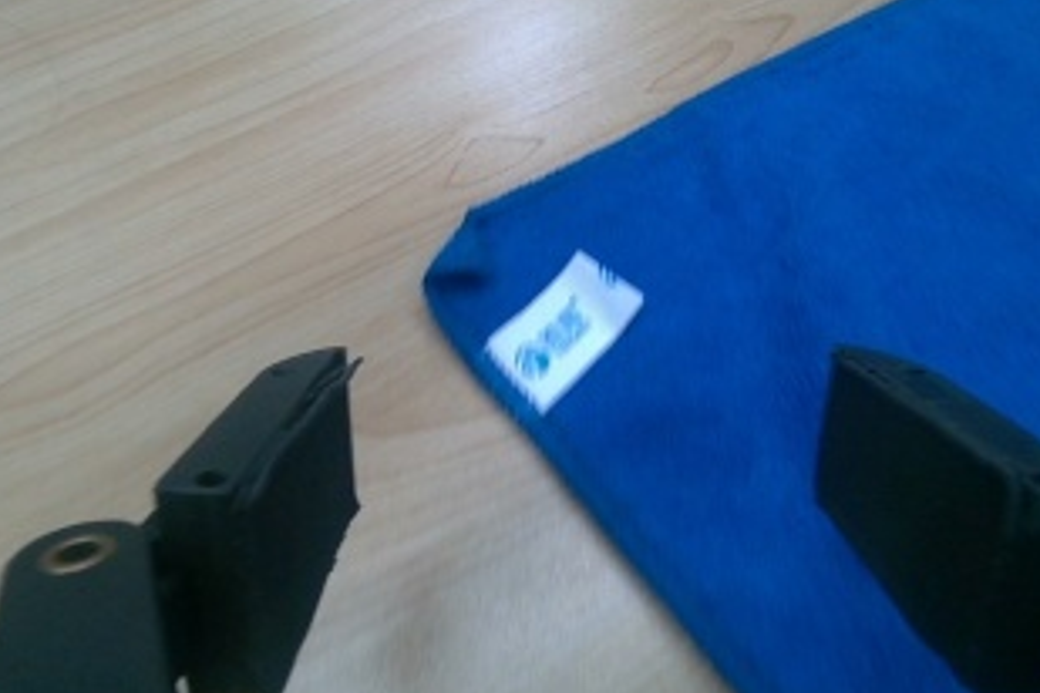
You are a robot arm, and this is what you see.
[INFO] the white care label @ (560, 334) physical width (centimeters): 2.1
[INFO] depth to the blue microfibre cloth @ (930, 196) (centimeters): 19.0
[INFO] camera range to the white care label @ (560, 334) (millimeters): 170
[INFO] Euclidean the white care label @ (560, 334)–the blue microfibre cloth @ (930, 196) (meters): 0.107
